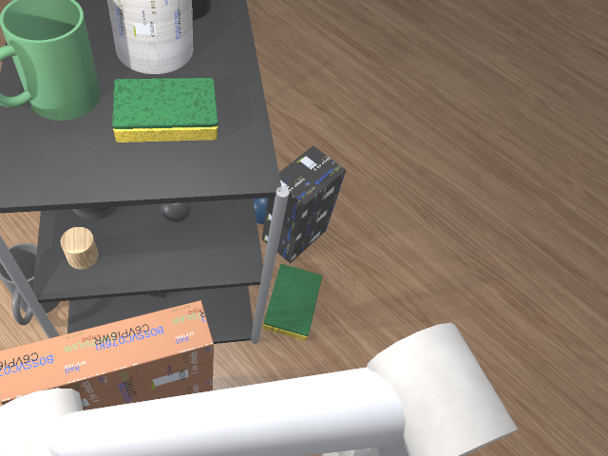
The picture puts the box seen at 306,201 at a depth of eight hundred five millimetres.
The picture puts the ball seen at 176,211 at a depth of six hundred ninety-four millimetres.
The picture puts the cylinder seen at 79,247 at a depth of six hundred forty millimetres.
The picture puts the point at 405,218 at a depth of one thousand thirty-five millimetres.
